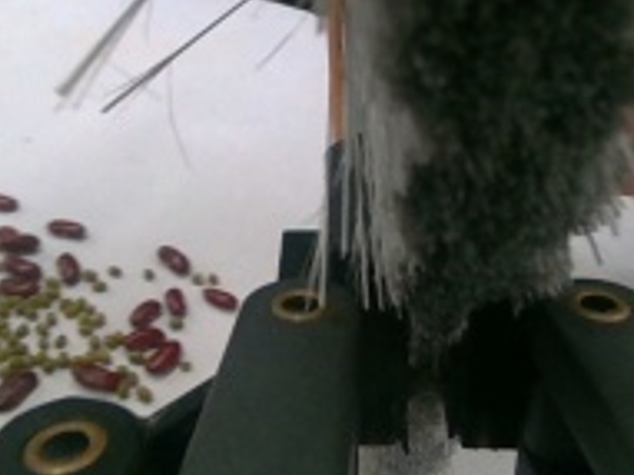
(1) Would you say the brush at column 509, row 34 sits under 10 cm away from the camera? Return a boolean.
Solution: True
(2) Check whether the distance from the camera to the point at column 307, row 200 is below 68 cm. Return a boolean.
Solution: True
(3) Is the point at column 609, row 184 nearer to the camera than the point at column 313, row 114, or the other way round?
Solution: The nearer one is the point at column 609, row 184.
(4) the point at column 194, row 197 further from lens than the point at column 313, row 64
Return a boolean.
Solution: False
(5) How far is the brush at column 509, row 34 located from the point at column 579, row 117 (cm)?
Solution: approx 1.1 cm
(6) depth from camera for the point at column 579, row 117
Measure in cm.
Solution: Roughly 6.1 cm from the viewpoint.
